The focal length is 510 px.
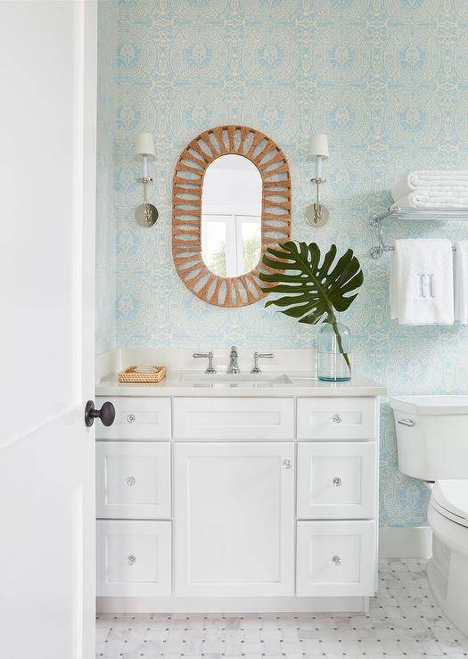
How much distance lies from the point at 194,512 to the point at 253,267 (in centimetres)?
112

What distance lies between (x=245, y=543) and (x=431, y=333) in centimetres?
130

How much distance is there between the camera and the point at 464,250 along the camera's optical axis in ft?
7.36

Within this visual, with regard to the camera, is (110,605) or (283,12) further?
(283,12)

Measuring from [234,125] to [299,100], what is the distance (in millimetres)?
330

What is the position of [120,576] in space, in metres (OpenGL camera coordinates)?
(-0.42, -0.92, -1.91)

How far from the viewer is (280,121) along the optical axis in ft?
7.90

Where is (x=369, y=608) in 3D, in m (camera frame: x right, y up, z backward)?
(0.54, -1.11, -2.02)

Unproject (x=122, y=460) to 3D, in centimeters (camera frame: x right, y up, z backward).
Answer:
(-42, -49, -192)

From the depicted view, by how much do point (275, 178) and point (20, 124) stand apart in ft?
5.75

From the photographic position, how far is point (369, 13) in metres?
2.42

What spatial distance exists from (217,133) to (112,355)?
114 centimetres

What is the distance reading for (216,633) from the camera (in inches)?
73.2

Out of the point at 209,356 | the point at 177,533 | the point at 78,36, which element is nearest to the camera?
the point at 78,36

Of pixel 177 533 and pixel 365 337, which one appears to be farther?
pixel 365 337

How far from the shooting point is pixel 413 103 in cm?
243

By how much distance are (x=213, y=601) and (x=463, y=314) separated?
5.19 feet

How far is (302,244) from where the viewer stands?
2133mm

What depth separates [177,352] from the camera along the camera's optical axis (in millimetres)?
2416

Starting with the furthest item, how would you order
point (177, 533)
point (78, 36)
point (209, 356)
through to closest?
1. point (209, 356)
2. point (177, 533)
3. point (78, 36)

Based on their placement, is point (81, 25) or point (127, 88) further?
point (127, 88)

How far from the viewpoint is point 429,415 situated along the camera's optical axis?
7.12 ft

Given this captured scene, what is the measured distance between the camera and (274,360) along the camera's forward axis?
2.42 meters
